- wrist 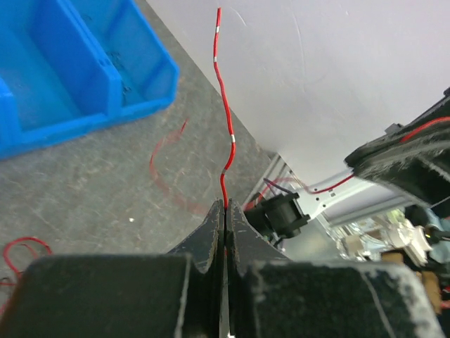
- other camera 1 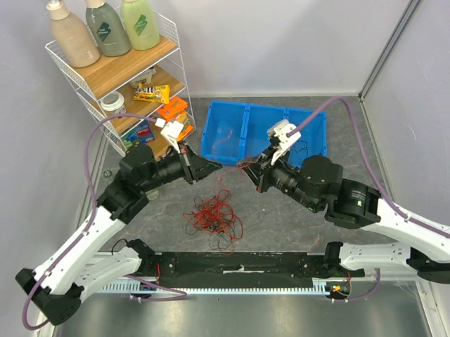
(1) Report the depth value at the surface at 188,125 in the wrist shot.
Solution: about 651mm
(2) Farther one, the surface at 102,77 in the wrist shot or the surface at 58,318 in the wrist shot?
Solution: the surface at 102,77 in the wrist shot
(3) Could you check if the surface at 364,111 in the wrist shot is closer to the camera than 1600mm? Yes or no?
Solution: yes
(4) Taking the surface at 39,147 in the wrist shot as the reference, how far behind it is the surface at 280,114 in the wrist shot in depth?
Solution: about 412mm
